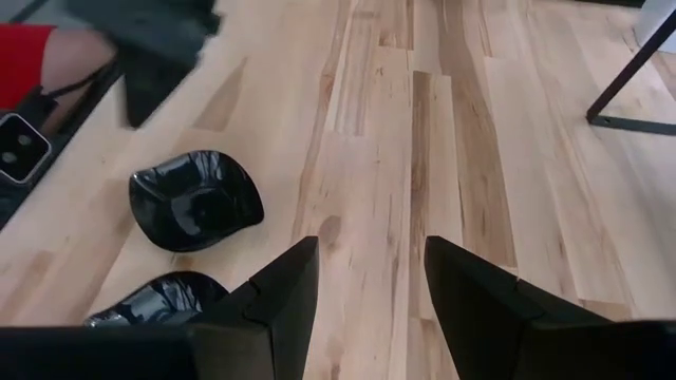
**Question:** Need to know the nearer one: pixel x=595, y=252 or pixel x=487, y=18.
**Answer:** pixel x=595, y=252

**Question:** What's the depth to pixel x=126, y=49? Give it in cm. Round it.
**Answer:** 16 cm

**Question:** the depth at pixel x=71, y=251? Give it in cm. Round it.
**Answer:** 26 cm

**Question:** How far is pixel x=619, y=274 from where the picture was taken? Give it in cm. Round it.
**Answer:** 28 cm

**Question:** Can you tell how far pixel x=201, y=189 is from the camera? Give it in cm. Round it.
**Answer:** 28 cm

